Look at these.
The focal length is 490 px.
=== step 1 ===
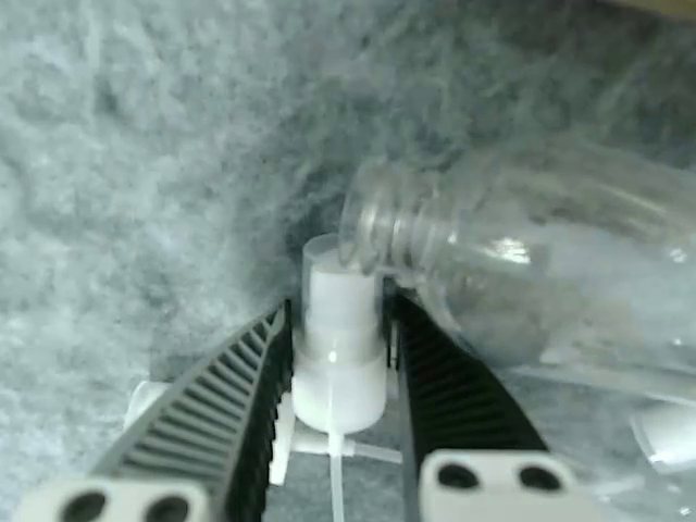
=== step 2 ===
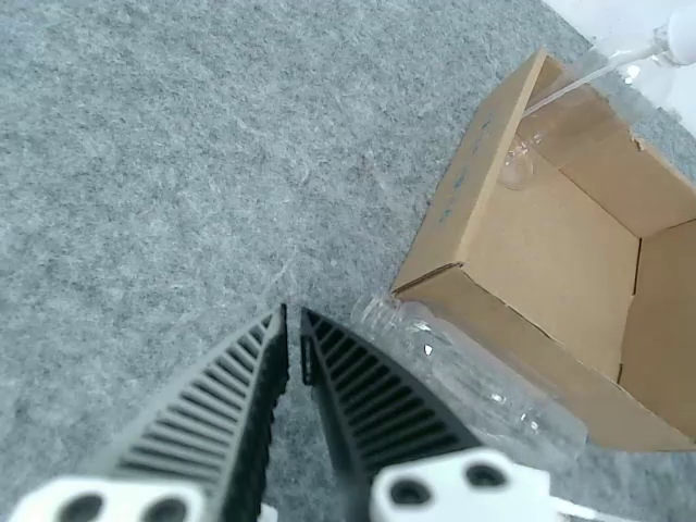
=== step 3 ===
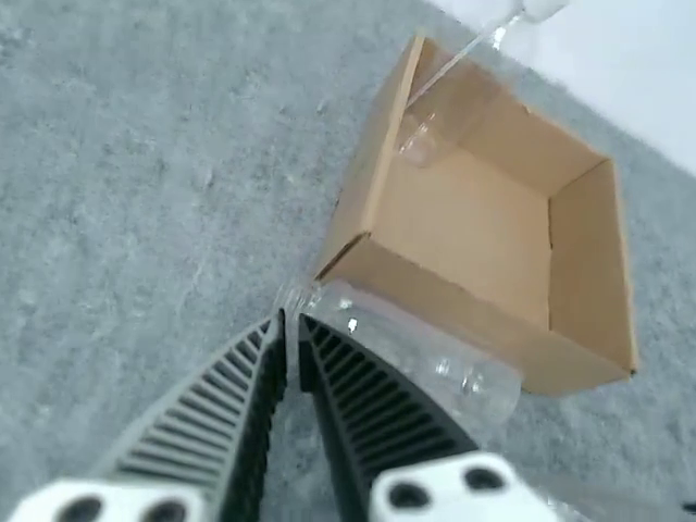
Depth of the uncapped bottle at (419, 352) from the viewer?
roughly 9.8 inches
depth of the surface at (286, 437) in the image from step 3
roughly 8.6 inches
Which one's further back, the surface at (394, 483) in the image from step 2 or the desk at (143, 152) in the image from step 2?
the desk at (143, 152) in the image from step 2
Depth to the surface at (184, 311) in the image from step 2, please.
roughly 7.6 inches
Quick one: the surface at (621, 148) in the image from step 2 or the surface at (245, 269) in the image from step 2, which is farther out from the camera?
the surface at (621, 148) in the image from step 2
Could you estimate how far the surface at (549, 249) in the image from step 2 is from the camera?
roughly 12.6 inches
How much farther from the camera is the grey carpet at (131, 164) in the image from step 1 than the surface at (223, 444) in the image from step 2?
1.0 inches
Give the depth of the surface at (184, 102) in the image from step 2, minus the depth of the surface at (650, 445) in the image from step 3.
-3.4 inches
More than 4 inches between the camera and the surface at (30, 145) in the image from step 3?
yes
